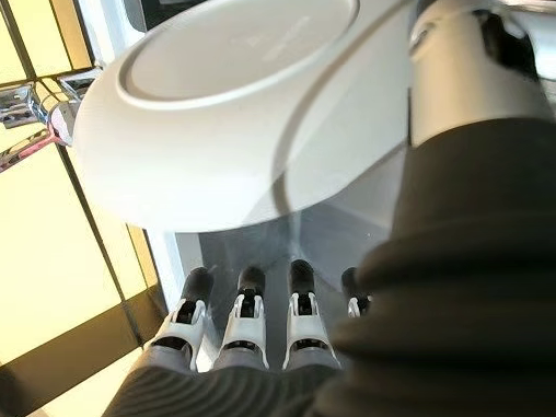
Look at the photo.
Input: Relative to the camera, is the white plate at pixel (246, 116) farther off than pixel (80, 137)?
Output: Nope
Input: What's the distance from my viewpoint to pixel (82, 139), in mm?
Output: Roughly 143 mm from the viewpoint.
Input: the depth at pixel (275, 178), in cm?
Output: Looks like 10.7 cm.
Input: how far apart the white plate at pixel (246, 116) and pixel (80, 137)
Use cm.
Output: My estimate is 8.3 cm.
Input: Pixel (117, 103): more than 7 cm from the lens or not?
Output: Yep
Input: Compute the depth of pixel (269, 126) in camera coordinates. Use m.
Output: I'd estimate 0.110 m.
